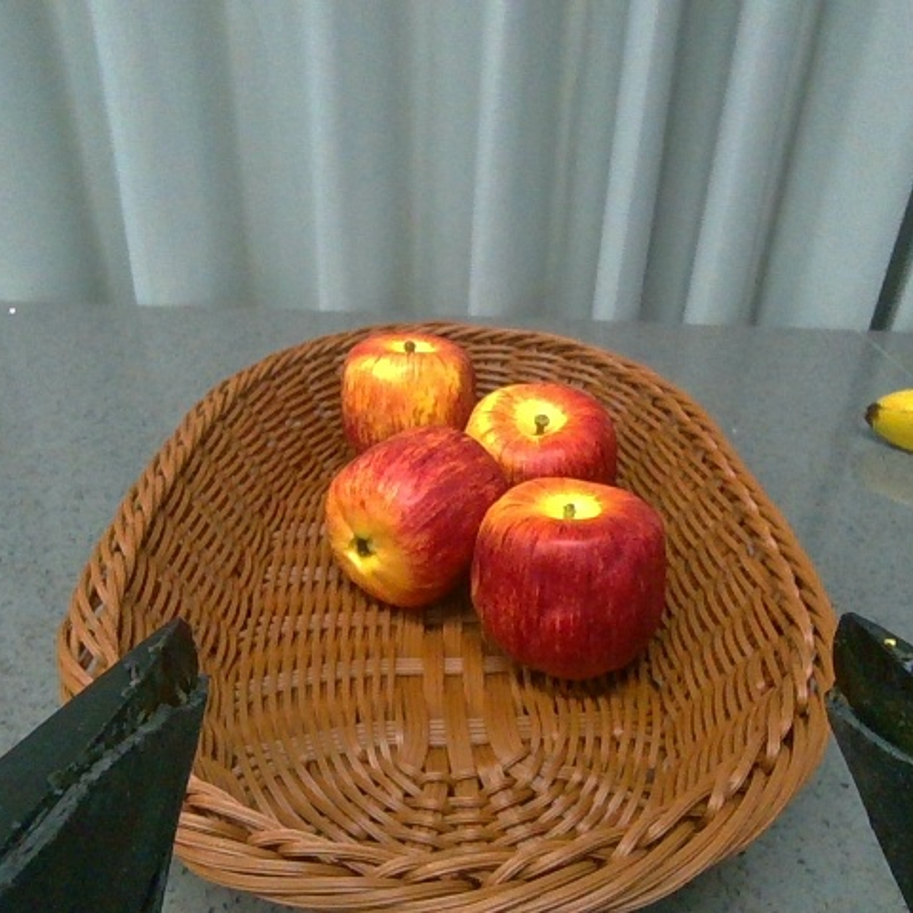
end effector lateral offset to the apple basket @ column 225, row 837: Left 5.4 centimetres.
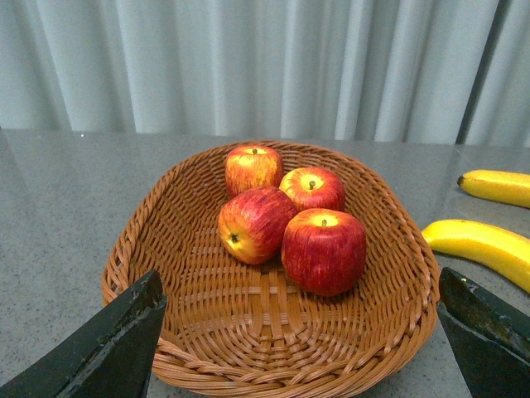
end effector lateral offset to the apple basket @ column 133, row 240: Left 11.0 centimetres.
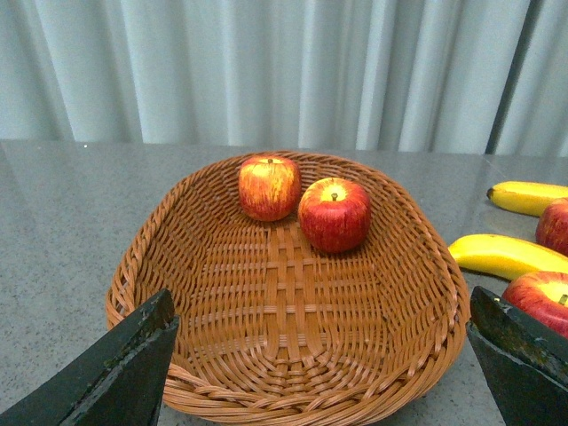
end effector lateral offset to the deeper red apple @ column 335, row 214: Right 3.7 centimetres.
